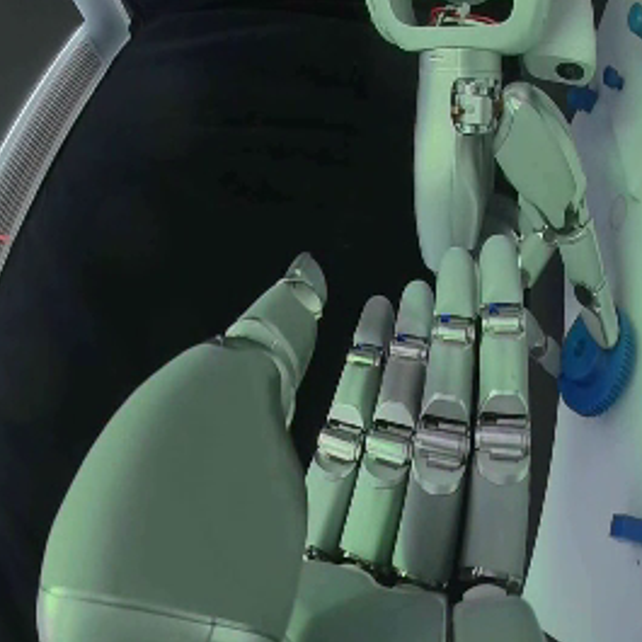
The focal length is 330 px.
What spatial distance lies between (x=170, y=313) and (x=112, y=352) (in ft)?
0.582

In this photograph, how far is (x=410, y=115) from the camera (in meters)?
0.818

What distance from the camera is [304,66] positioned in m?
0.919

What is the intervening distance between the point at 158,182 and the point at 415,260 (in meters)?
0.710

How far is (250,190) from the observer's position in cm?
79.2

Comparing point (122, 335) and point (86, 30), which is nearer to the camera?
point (122, 335)

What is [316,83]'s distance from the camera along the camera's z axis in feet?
2.912

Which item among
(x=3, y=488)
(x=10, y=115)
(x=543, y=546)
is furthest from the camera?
(x=10, y=115)

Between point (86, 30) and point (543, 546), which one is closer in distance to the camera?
point (543, 546)

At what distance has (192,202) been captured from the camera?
2.650ft

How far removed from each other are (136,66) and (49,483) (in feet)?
4.236

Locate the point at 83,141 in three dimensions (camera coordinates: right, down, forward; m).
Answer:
(-0.881, -0.587, 0.996)

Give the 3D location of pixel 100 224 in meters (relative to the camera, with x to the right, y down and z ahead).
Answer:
(-0.651, -0.253, 0.840)

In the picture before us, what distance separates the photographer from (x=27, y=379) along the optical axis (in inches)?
28.00

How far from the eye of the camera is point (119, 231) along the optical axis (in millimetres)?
817

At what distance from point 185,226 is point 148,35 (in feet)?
3.363

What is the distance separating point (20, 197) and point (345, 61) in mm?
1239

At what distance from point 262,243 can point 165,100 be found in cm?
65.5

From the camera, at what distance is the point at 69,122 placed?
3.405 feet

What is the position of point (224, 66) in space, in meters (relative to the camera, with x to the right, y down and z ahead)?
(-0.301, -0.700, 0.976)

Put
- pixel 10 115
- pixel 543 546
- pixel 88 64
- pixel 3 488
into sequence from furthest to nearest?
pixel 88 64, pixel 10 115, pixel 3 488, pixel 543 546

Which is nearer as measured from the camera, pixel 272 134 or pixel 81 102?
pixel 272 134

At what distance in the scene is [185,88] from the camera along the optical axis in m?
0.973
